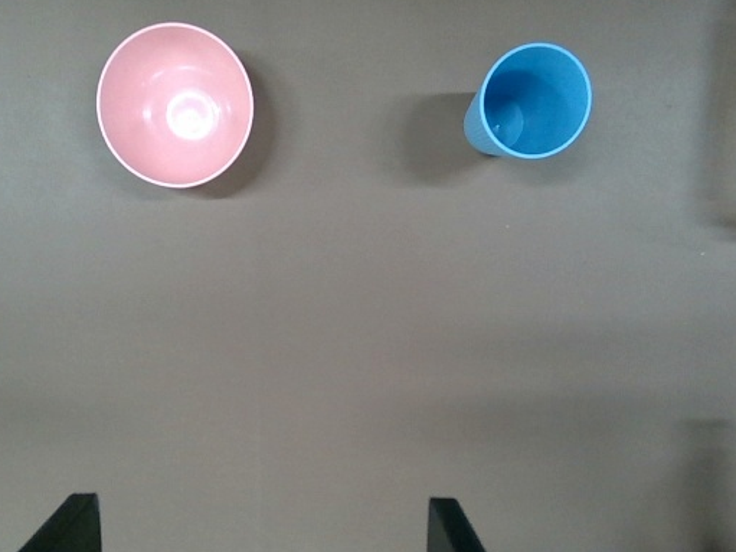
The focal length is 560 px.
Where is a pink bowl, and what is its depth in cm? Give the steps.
Pixel: (176, 101)
Opposite edges: (138, 176), (210, 33)
Span in the image = sqrt((210 - 138)**2 + (176 - 33)**2) = 160 px
Physical span ~ 13.6 cm
Depth = focal length * physical span / span in the image = 560 * 13.6 / 160 = 47.6 cm
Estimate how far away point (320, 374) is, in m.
0.560
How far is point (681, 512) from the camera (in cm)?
56.8
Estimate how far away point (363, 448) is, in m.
0.570
